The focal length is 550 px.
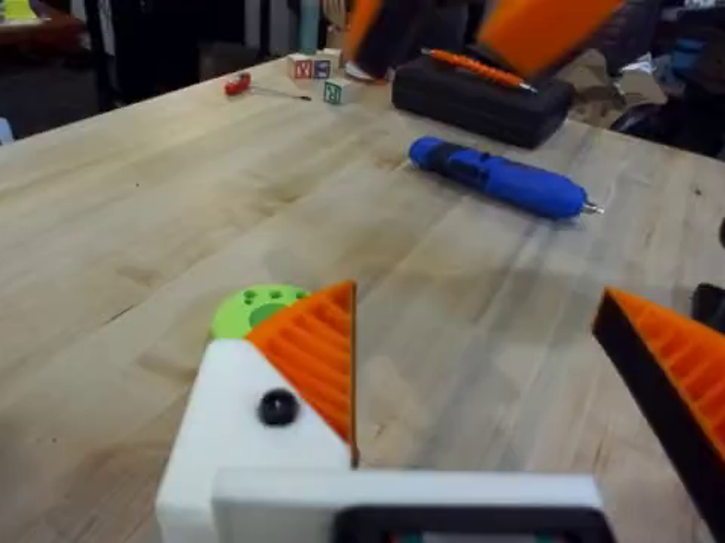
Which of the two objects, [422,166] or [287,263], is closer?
[287,263]

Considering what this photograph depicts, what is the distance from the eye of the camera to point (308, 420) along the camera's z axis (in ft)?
0.52

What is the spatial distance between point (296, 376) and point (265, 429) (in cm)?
2.5

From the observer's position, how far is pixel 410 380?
1.286ft

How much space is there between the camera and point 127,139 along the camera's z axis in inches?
25.60

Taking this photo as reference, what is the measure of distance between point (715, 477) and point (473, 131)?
728mm

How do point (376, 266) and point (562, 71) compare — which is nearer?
point (376, 266)

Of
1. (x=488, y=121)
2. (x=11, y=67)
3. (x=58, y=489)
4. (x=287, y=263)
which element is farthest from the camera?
(x=11, y=67)

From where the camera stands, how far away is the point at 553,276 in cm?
52.5

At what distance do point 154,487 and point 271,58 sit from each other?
2.19 meters

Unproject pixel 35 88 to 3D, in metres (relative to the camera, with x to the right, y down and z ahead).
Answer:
(-1.798, -1.008, 2.980)

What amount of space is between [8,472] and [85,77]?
346.7cm

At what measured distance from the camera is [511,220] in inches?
23.72

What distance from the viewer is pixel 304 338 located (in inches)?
7.23

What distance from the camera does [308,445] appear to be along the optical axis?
0.15 metres

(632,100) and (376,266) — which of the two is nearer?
(376,266)

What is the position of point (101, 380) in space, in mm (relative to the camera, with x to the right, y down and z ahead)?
(-172, 72, 356)

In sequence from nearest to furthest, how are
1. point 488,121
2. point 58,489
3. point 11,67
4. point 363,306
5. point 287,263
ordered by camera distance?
point 58,489, point 363,306, point 287,263, point 488,121, point 11,67

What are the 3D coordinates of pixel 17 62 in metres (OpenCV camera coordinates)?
(-2.091, -1.267, 3.282)

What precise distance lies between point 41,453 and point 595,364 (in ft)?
1.27

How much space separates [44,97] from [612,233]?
10.311 ft

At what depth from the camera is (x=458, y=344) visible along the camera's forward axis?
0.43 metres

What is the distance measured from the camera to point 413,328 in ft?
1.44
